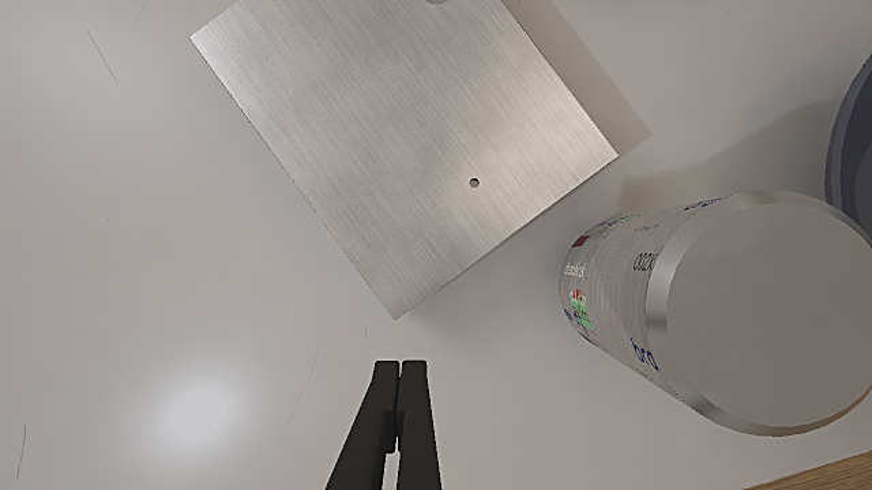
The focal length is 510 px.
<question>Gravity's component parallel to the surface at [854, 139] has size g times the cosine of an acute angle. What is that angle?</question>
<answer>about 48°</answer>
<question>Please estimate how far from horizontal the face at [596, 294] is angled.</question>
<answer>about 90°</answer>
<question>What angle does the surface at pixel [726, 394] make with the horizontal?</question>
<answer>about 0°</answer>
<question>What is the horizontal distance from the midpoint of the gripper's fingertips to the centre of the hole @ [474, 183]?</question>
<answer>about 0.064 metres</answer>
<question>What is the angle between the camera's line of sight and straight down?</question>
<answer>about 2°</answer>
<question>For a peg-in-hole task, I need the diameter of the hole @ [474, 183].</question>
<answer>about 0.004 metres</answer>
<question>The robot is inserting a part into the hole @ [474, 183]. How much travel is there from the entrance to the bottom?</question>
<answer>about 0.007 metres</answer>
